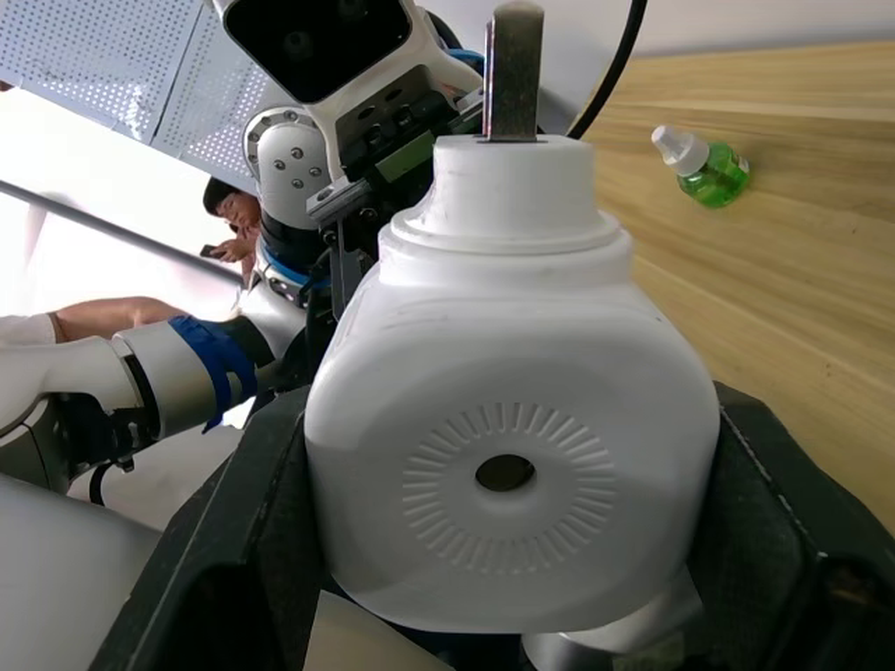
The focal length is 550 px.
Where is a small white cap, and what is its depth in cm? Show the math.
Location: (685, 153)
Endpoints: (653, 132), (702, 164)
Apparent size = √((702 − 653)² + (164 − 132)²) = 59 px
Actual size ≈ 4.4 cm
Depth = focal length × actual size / apparent size = 550 × 4.4 / 59 = 41.0 cm
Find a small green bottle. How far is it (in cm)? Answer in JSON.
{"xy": [713, 174], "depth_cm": 40.9}
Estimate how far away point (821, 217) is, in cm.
35.2
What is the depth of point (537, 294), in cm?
6.9
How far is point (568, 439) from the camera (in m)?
0.073
